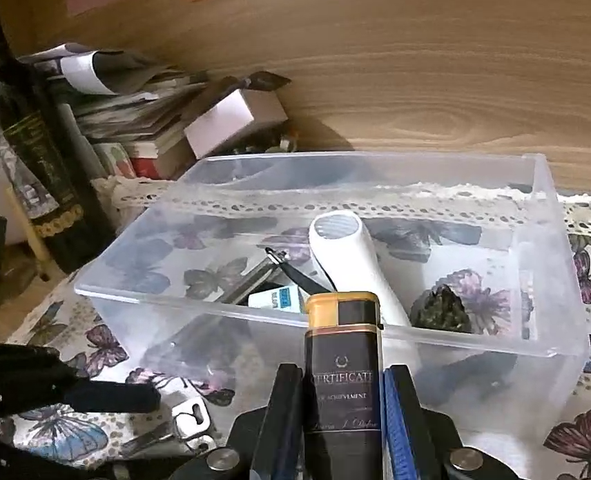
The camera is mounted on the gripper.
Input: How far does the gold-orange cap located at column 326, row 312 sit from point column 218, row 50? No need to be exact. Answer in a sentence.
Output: The distance separating point column 218, row 50 and the gold-orange cap located at column 326, row 312 is roughly 36 cm.
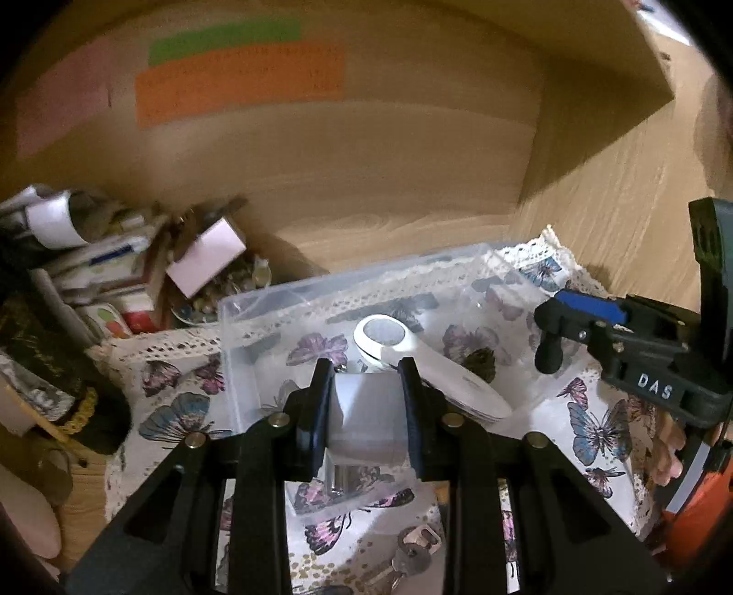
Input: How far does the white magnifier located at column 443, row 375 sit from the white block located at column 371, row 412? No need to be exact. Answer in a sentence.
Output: The distance separating the white block located at column 371, row 412 and the white magnifier located at column 443, row 375 is roughly 13 cm.
